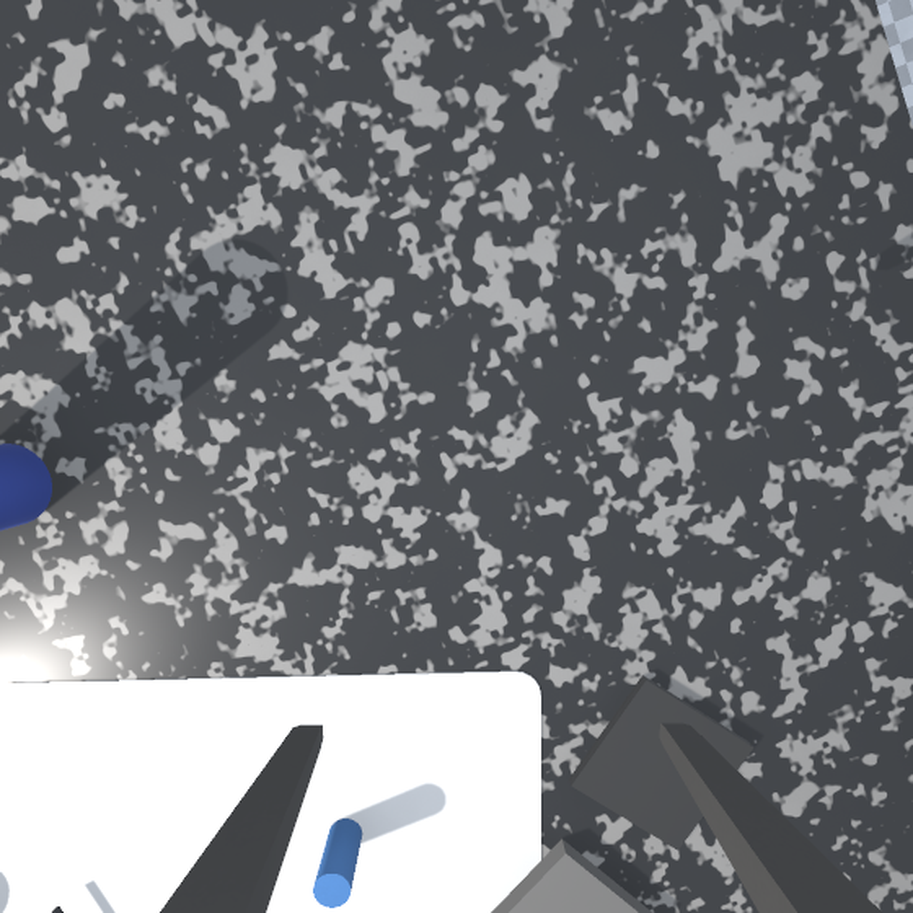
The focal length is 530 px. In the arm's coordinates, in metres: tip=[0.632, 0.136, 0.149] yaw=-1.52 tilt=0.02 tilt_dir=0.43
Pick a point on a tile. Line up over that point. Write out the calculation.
Tile: at (643, 767)
Spot straight below the gripper: (469, 553)
Error right in the picture: about 0.083 m
Error up in the picture: about -0.100 m
Picture right, in the arm's axes = (cos(yaw), sin(yaw)) = (cos(-1.52), sin(-1.52)) = (0.051, -0.999)
Picture up, in the arm's axes = (-sin(yaw), cos(yaw)) = (0.999, 0.051)
Move = error right * picture right + error up * picture up = 0.083 * (0.051, -0.999) + (-0.100) * (0.999, 0.051) = (-0.096, -0.088) m
Goal = tip + move = (0.632, 0.136) + (-0.096, -0.088) = (0.536, 0.048) m
Distance to move = sqrt((-0.096)^2 + (-0.088)^2) = 0.130 m
Lined up before moving (within 0.02 m)? 0.130 >= 0.02, so no
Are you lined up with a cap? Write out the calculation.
Cap: at (338, 863)
Spot straight below the gripper: (469, 553)
Error right in the picture: about -0.056 m
Error up in the picture: about -0.130 m
Picture right, in the arm's axes = (cos(yaw), sin(yaw)) = (cos(-1.52), sin(-1.52)) = (0.051, -0.999)
Picture up, in the arm's axes = (-sin(yaw), cos(yaw)) = (0.999, 0.051)
Move = error right * picture right + error up * picture up = -0.056 * (0.051, -0.999) + (-0.130) * (0.999, 0.051) = (-0.133, 0.049) m
Goal = tip + move = (0.632, 0.136) + (-0.133, 0.049) = (0.499, 0.185) m
Distance to move = sqrt((-0.133)^2 + 0.049^2) = 0.142 m
Lined up (within 0.02 m)? 0.142 >= 0.02, so no
